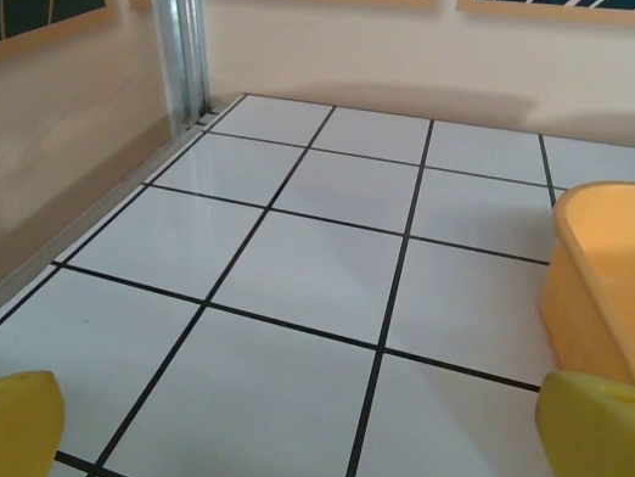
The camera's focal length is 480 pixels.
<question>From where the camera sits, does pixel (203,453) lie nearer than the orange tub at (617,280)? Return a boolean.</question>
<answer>true</answer>
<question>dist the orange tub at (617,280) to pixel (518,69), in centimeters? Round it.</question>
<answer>23 cm</answer>
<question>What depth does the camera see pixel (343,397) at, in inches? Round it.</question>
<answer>9 in</answer>
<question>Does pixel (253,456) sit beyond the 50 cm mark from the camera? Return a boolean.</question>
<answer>false</answer>
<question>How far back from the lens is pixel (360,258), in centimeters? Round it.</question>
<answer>31 cm</answer>
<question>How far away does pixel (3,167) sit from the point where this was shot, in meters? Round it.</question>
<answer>0.32 m</answer>
